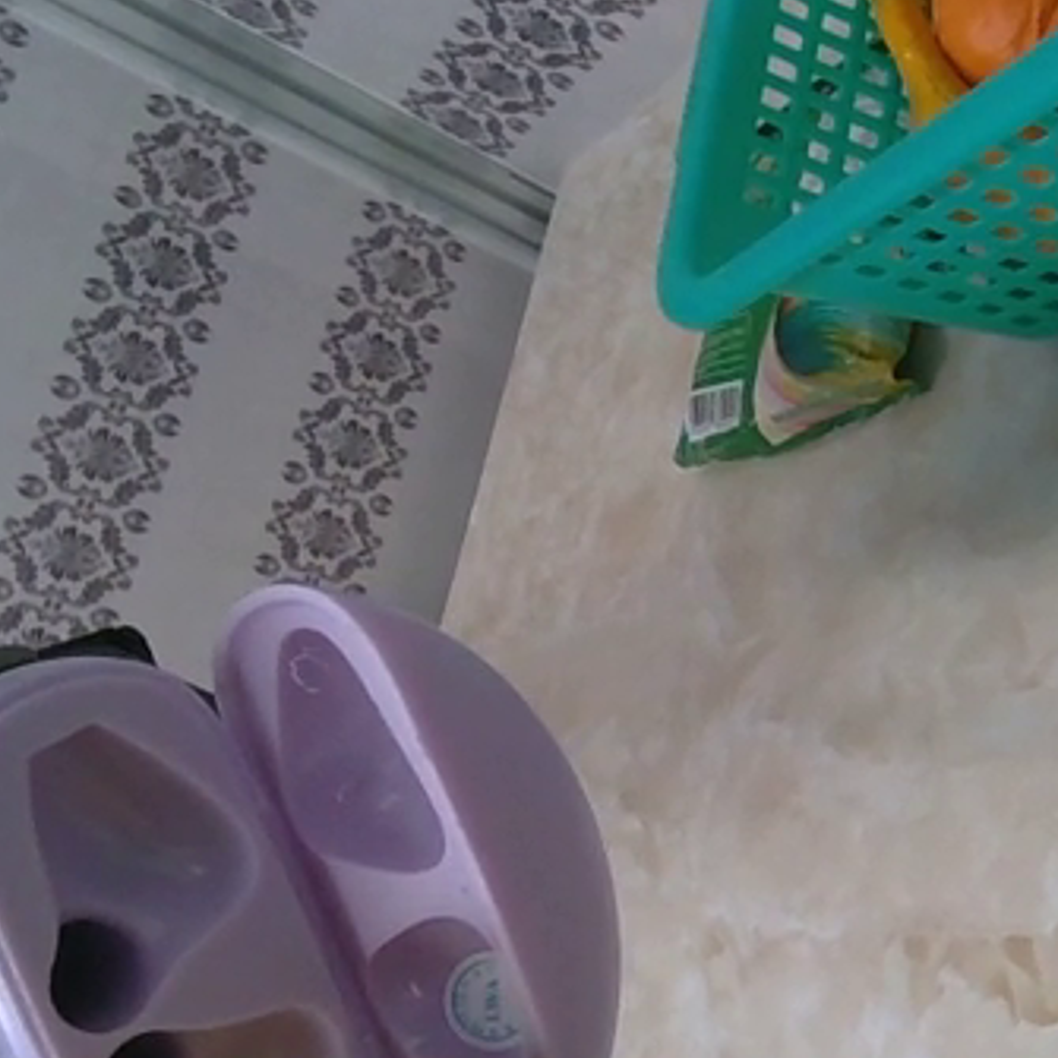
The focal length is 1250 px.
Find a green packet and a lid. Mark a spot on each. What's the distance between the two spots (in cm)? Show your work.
Green packet: at (791, 371), depth ≈ 42.6 cm
Lid: at (307, 677), depth ≈ 9.6 cm
Offset across the image ≈ 13.2 cm
Depth offset = 42.6 - 9.6 = 33.0 cm
Total distance = sqrt(offset across the image^2 + depth offset^2) = sqrt(13.2^2 + 33.0^2) = 35.5 cm
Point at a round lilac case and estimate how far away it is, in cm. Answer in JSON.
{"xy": [307, 920], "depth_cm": 9.8}
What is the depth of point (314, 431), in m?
0.768
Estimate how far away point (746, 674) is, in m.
0.442
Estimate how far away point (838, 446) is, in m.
0.432
